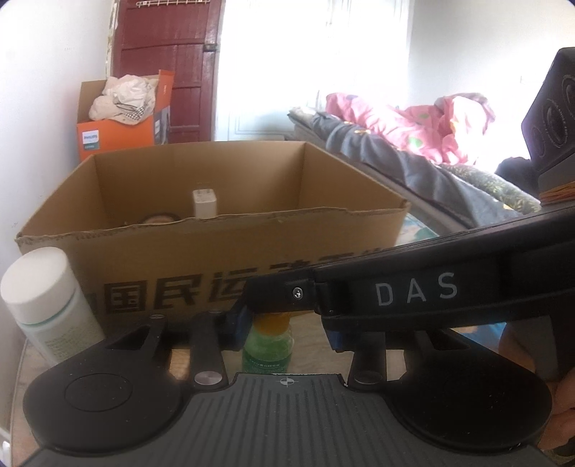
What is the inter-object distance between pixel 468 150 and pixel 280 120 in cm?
156.3

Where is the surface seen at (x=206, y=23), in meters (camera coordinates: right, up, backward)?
(-0.563, 1.458, -1.355)

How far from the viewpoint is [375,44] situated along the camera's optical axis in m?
1.761

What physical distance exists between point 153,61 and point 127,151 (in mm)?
1717

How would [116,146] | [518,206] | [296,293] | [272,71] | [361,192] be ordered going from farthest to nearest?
[272,71], [116,146], [518,206], [361,192], [296,293]

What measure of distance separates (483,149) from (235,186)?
74.0cm

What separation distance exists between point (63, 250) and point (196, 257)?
8.8 centimetres

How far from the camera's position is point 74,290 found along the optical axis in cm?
11.0

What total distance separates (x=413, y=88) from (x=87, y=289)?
295.0 centimetres

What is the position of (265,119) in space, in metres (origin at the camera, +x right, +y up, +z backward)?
(-0.170, 0.880, -1.893)

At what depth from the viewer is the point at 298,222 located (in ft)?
0.569

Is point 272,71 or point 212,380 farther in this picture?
point 272,71

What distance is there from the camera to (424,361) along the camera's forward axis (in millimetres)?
63

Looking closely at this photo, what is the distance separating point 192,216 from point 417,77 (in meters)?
2.792

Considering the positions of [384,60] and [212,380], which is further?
[384,60]

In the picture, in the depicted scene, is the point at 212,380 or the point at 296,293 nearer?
the point at 212,380

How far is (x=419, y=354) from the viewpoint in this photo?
6.7 centimetres

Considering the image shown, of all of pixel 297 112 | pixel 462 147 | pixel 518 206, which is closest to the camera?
pixel 518 206

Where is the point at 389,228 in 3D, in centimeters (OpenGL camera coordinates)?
(8.3, 0.7, -21.1)

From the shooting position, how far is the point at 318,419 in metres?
0.048

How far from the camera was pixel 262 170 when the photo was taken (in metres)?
0.363

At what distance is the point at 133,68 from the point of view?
136.4 centimetres

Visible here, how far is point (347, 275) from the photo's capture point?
66 millimetres
